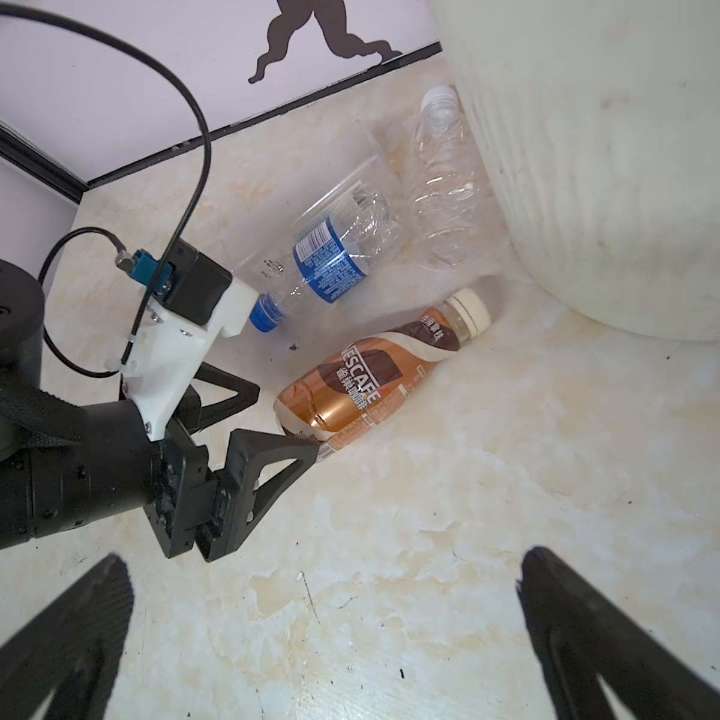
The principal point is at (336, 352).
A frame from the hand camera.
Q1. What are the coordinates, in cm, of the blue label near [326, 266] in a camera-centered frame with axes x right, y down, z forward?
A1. 0.2, -5.8, 33.1

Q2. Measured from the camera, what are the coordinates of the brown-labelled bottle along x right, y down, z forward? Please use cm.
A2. 2.6, 2.7, 27.4

